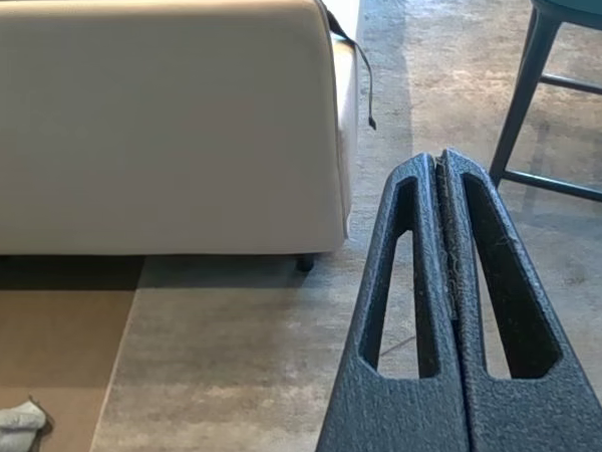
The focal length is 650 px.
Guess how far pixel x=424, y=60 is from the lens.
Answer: 67.8in
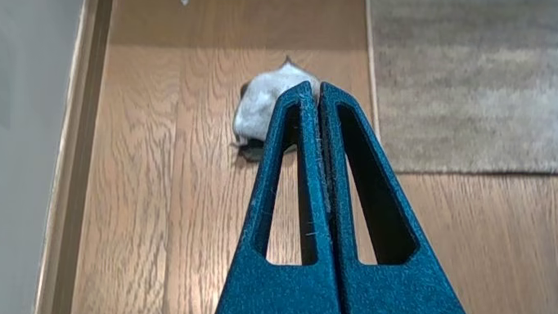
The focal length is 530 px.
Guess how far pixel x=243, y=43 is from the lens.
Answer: 31.5in
